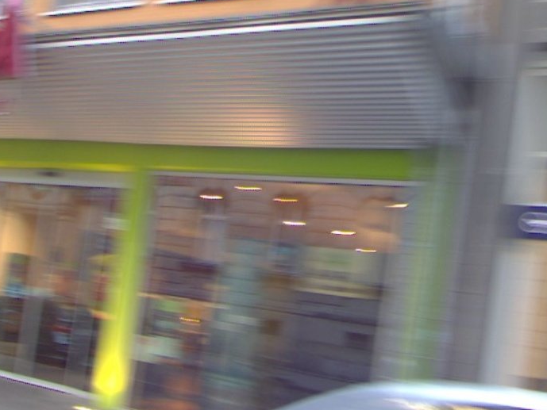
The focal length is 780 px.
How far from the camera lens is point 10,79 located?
8.73 metres

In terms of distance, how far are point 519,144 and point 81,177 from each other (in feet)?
19.5

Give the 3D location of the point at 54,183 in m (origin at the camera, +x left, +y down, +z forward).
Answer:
(3.04, -0.27, 10.96)

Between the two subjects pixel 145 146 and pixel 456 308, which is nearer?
pixel 456 308

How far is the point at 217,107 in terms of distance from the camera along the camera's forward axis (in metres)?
8.36

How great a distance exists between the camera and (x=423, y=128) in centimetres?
747

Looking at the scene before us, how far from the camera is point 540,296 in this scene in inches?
325

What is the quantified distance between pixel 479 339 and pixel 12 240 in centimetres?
993

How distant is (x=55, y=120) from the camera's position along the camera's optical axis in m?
9.79

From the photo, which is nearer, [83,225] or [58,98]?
[58,98]

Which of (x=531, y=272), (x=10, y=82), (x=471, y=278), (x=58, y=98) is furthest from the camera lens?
(x=58, y=98)

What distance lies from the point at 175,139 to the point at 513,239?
13.2 ft

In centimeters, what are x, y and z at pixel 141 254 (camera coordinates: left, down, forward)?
(162, 59, 963)

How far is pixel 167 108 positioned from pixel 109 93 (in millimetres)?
713

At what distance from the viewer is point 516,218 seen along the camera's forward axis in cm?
743

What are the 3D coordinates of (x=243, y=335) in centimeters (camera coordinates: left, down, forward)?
(34, 143, 873)

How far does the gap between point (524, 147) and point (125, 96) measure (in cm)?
427

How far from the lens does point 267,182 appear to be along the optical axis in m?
8.86

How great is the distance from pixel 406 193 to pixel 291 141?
1331 millimetres

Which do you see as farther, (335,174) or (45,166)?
(45,166)

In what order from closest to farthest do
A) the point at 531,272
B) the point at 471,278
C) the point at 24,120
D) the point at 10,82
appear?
1. the point at 471,278
2. the point at 531,272
3. the point at 10,82
4. the point at 24,120

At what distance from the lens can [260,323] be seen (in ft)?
32.5

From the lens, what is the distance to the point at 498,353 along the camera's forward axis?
285 inches
